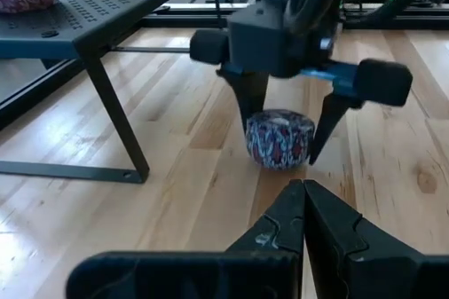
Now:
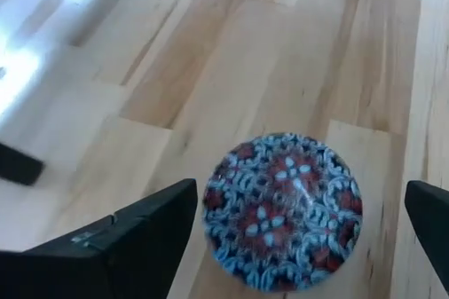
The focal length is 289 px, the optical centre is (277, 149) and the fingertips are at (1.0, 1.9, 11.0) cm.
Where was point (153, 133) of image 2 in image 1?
[211, 152]
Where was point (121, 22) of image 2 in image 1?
[178, 109]
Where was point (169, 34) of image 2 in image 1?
[208, 111]
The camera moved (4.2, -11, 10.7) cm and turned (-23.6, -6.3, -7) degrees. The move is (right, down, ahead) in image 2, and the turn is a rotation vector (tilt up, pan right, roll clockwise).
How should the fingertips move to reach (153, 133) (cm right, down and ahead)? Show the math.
Match in image 1: (211, 152)
Lens distortion: small
With the camera's turn undone = (211, 152) rotated by (23.6, 6.3, 7) degrees = (248, 21)
Disparity in y = 21 − 133 = -112 px
Pixels from centre = 21 − 149 = -128 px
Depth = (focal length × move down − pixels from centre × move ahead) ÷ disparity = (289 × (-11) − (-128) × 10.7) ÷ (-112) = (-3179 − (-1369.6)) ÷ (-112) = -1809.4 ÷ (-112) = 16.2 cm
Right of the camera = (x − centre x) × depth ÷ focal length = (153 − 277) × 16.2 ÷ 289 = -7.0 cm
Down from the camera = (y − centre y) × depth ÷ focal length = (133 − 149) × 16.2 ÷ 289 = -0.9 cm
From the fingertips = (right, down, depth) − fingertips = (-7.0, -0.9, 16.2) − (1.0, 1.9, 11.0) = (-8.0, -2.8, 5.2) cm
Is that point where the fingertips would close? no
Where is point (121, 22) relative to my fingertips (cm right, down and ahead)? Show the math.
Match in image 1: (178, 109)
Lens distortion: small
With the camera's turn undone = (178, 109) rotated by (23.6, 6.3, 7) degrees = (214, -36)
Disparity in x = 214 − 121 = 93 px
Pixels from centre = 214 − 277 = -63 px
Depth = (focal length × move right − pixels from centre × move ahead) ÷ disparity = (289 × 4.2 − (-63) × 10.7) ÷ 93 = (1213.8 − (-674.1)) ÷ 93 = 1887.9 ÷ 93 = 20.3 cm
Right of the camera ≈ -11.2 cm
Down from the camera ≈ -9.0 cm
From the fingertips = (right, down, depth) − fingertips = (-11.2, -9.0, 20.3) − (1.0, 1.9, 11.0) = (-12.2, -10.9, 9.3) cm
Is that point where the fingertips would close? no
